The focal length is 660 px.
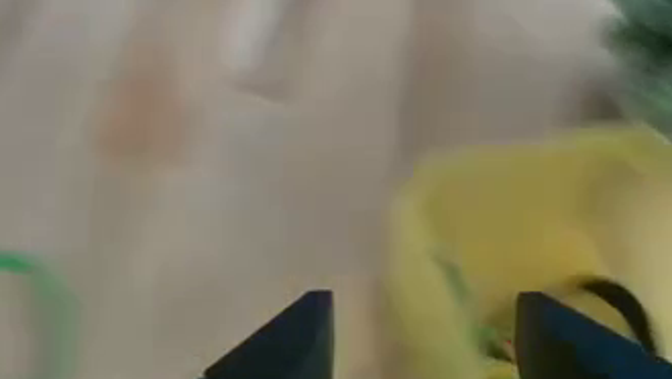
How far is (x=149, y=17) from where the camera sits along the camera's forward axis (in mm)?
326

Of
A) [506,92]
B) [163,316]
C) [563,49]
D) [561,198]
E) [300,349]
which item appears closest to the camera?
[300,349]

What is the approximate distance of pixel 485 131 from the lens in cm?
33.7

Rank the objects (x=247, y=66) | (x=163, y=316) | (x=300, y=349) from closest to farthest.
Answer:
(x=300, y=349) → (x=163, y=316) → (x=247, y=66)

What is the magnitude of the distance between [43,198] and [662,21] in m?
0.27

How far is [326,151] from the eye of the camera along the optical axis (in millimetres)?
310

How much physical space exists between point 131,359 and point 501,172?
15.8cm

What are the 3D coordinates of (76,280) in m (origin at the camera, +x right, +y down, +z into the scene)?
(-0.098, 0.034, 0.256)

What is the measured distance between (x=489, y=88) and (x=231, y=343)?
194mm

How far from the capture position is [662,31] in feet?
0.93

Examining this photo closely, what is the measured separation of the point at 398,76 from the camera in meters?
0.34

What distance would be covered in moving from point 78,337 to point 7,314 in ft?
0.09

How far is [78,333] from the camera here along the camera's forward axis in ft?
0.81

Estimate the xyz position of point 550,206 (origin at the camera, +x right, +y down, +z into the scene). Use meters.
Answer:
(0.100, 0.008, 0.303)

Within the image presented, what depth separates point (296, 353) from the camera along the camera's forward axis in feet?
0.26

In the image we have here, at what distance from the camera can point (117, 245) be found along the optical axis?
0.27m

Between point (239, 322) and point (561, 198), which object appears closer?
point (239, 322)

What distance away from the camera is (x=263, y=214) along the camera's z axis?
0.29m

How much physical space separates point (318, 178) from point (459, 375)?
12.0 cm

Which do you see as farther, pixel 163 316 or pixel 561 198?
pixel 561 198

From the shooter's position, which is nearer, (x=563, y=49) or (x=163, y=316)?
(x=163, y=316)

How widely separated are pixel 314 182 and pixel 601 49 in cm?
20.7

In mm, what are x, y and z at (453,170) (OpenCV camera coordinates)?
(43, -7, 242)
